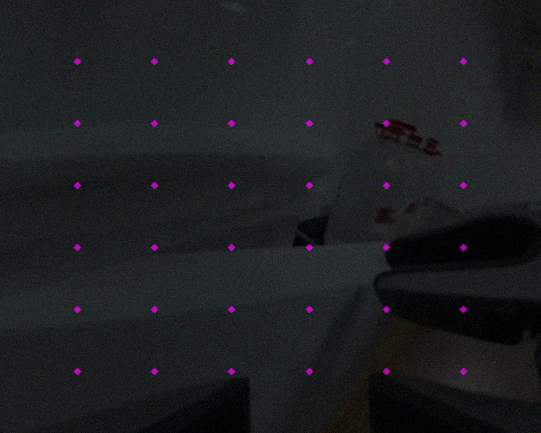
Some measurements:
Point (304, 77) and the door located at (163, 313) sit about 183 mm from each other.
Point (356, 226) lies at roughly 852 mm from the camera.
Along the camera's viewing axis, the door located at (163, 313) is 112 mm out.
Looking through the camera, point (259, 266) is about 141 mm away.
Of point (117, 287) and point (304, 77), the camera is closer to point (117, 287).
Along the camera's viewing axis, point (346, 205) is 870 mm out.
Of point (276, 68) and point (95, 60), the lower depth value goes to point (95, 60).
